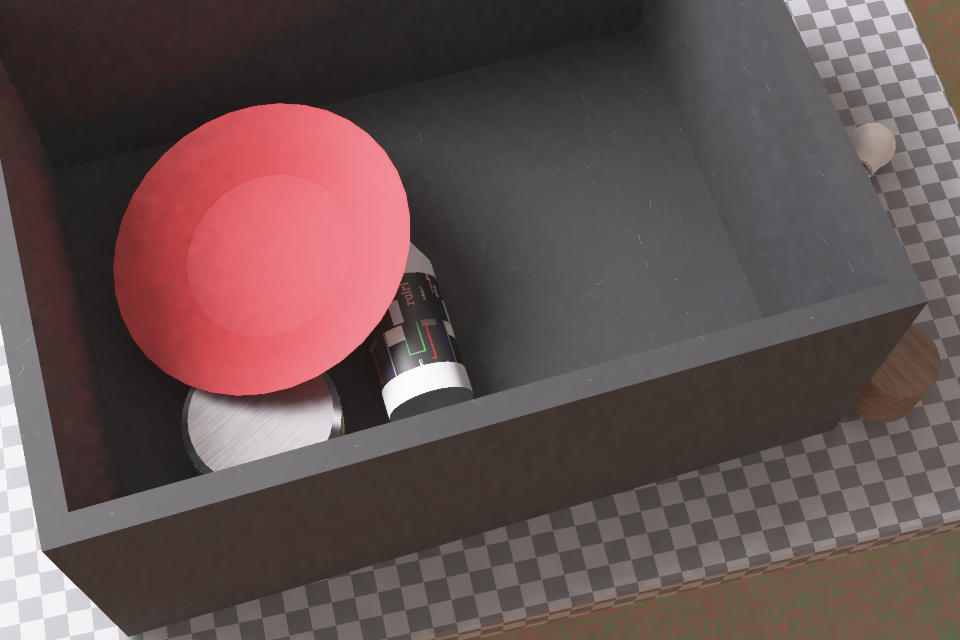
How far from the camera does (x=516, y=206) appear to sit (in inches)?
32.87

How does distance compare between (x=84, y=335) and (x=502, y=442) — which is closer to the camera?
(x=502, y=442)

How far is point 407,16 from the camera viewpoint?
31.74 inches

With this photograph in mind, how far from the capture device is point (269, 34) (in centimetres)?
78.3

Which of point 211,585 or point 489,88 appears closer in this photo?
point 211,585

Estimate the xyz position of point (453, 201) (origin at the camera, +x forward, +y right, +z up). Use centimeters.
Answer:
(83.5, -1.6, 7.1)

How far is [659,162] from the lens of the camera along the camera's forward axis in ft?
2.787

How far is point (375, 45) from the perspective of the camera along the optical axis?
0.822 m

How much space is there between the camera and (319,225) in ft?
2.527

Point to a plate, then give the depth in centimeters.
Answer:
[261,249], 77.3 centimeters

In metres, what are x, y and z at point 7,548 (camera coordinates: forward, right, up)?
(0.746, -0.253, -0.122)

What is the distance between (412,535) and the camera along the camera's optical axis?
718 millimetres

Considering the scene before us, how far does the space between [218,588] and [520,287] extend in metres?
0.246

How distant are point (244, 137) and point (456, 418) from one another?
267 mm

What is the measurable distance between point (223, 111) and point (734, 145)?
302 mm

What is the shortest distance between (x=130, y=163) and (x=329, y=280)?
17.0cm

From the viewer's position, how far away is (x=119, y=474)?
0.759 m
